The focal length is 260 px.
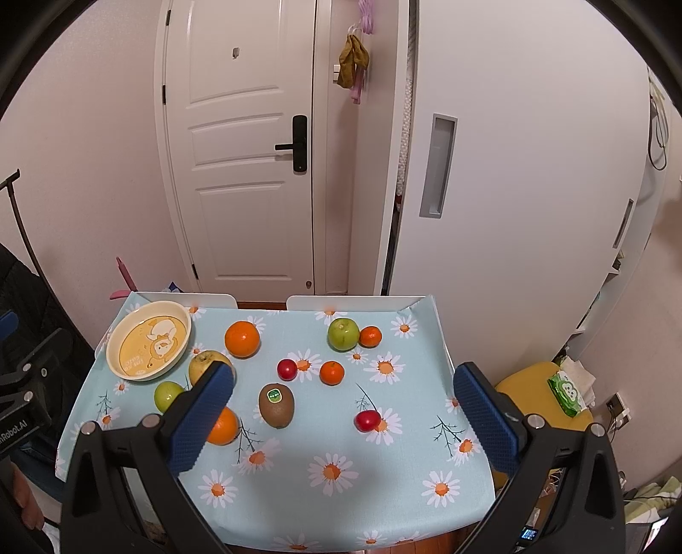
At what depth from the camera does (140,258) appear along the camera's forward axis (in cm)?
97.0

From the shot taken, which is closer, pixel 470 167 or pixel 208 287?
pixel 470 167

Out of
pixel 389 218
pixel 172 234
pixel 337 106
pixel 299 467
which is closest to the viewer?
pixel 299 467

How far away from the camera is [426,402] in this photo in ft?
1.168

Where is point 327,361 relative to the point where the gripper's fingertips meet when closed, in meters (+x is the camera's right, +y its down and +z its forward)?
(-0.022, 0.071, 0.258)

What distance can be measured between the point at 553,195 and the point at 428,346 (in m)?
0.466

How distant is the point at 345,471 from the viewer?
0.900ft

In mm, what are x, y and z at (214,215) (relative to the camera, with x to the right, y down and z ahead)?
(-680, -401, 1241)

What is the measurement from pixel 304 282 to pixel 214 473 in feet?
4.352

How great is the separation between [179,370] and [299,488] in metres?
0.281

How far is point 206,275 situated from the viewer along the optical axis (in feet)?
4.851

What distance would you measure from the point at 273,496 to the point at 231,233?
4.321 ft

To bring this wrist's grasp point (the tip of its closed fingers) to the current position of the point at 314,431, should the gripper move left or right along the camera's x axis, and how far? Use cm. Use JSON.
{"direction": "left", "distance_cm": 3.8}

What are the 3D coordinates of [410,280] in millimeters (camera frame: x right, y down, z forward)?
(151, -22, 563)

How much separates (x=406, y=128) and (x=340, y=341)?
14.83 inches

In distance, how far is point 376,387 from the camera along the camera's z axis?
0.380 m

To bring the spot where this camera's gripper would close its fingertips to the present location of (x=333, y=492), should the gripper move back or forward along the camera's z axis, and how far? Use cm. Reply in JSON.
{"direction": "forward", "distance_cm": 12.1}

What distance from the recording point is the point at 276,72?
0.823m

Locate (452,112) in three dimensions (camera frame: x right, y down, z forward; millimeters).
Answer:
(190, -305, 343)

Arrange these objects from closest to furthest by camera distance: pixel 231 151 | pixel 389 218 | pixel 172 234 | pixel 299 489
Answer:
pixel 299 489, pixel 389 218, pixel 231 151, pixel 172 234

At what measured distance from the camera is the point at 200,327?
45.5cm

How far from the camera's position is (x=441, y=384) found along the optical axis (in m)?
0.380

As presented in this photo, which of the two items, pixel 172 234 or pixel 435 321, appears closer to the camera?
pixel 435 321

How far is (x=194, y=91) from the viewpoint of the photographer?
81.7 centimetres

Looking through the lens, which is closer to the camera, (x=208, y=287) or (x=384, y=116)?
(x=384, y=116)

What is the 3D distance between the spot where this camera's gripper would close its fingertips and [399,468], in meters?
0.253

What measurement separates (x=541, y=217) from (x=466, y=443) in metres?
0.515
